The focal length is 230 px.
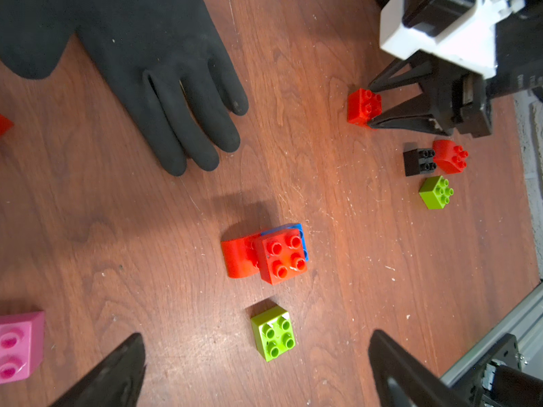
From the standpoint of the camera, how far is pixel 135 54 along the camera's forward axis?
162 millimetres

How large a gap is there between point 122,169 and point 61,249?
0.066 metres

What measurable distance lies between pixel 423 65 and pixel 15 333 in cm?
39.4

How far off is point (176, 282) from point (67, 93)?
0.155m

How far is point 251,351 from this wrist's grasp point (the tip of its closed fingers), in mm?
145

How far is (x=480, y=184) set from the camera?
42.7 centimetres

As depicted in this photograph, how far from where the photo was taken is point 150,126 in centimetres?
16.7

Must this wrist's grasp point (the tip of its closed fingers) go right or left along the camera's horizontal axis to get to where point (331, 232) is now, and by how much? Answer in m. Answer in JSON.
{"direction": "right", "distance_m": 0.073}

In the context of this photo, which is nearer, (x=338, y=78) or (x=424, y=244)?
(x=338, y=78)

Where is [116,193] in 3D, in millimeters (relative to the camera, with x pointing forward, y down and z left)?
(169, -7, 120)

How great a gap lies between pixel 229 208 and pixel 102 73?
135 mm

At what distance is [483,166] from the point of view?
0.436 metres

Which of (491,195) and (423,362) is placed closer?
(423,362)

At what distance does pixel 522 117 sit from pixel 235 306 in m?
0.695

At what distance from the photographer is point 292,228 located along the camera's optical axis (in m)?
0.193

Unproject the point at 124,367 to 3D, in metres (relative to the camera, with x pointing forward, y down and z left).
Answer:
(0.075, 0.053, 0.051)

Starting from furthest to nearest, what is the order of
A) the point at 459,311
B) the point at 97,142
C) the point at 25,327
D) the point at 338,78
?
the point at 459,311 → the point at 338,78 → the point at 97,142 → the point at 25,327

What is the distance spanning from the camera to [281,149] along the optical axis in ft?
0.795

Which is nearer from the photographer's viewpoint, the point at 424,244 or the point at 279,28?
the point at 279,28

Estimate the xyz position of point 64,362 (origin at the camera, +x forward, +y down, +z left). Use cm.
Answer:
(15.0, 10.4, 14.5)

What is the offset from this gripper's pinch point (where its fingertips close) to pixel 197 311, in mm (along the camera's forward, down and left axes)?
(99, 36, 59)

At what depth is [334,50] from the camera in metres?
0.284

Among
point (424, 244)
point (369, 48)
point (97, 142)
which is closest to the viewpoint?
point (97, 142)

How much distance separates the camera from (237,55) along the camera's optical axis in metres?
0.224

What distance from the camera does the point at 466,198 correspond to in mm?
403

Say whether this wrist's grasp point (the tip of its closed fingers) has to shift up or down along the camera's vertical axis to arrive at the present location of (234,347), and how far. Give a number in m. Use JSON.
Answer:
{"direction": "down", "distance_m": 0.072}

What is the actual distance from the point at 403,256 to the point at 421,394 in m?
0.289
